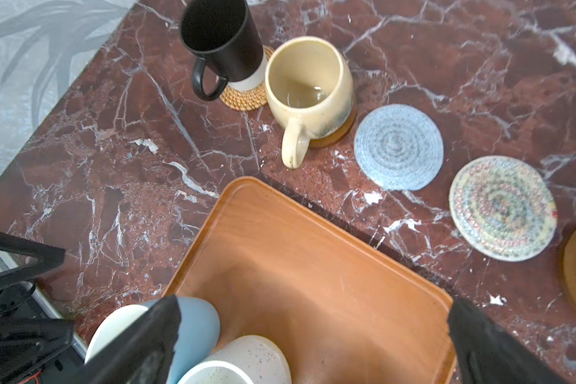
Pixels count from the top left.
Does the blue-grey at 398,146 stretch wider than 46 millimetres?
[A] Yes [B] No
A
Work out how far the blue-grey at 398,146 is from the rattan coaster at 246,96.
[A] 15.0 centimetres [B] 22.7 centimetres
B
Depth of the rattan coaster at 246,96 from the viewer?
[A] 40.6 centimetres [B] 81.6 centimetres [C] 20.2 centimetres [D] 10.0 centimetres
A
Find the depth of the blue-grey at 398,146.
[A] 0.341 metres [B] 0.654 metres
A
